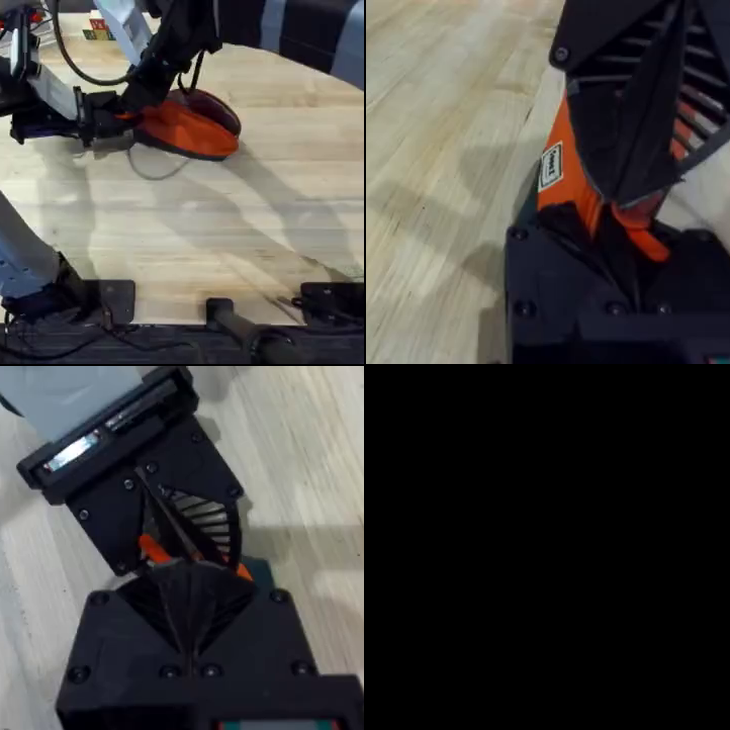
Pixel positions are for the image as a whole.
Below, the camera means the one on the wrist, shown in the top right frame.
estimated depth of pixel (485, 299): 8.5 inches
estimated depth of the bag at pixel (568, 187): 6.9 inches
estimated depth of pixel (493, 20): 19.8 inches
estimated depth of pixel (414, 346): 7.4 inches
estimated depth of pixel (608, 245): 6.9 inches
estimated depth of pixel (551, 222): 6.6 inches
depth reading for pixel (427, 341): 7.6 inches
